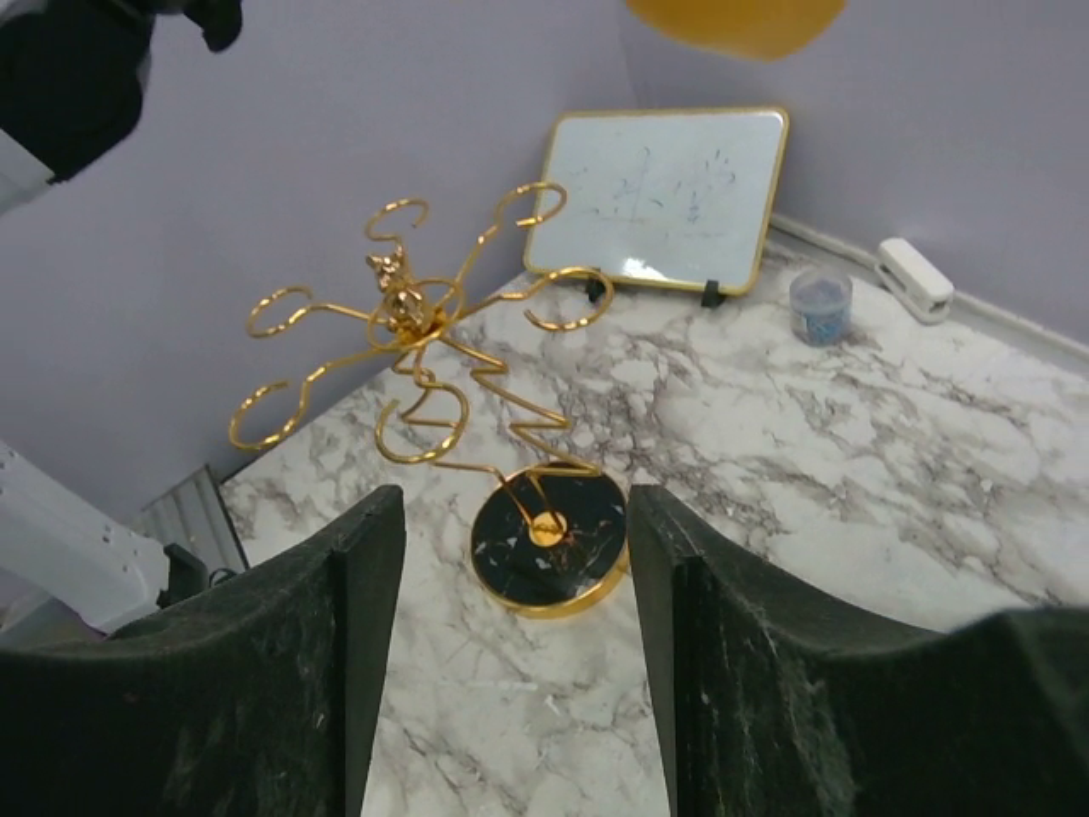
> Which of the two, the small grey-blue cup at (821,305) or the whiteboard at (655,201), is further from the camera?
The whiteboard.
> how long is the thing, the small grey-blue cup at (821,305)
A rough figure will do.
82mm.
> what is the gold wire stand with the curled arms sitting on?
It's sitting on the marble-patterned tabletop.
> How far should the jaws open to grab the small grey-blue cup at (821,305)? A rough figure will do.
57mm.
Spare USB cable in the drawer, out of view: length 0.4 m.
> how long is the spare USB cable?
The spare USB cable is 0.4 m long.
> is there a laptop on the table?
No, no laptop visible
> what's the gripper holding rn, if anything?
Nothing, the jaws are open
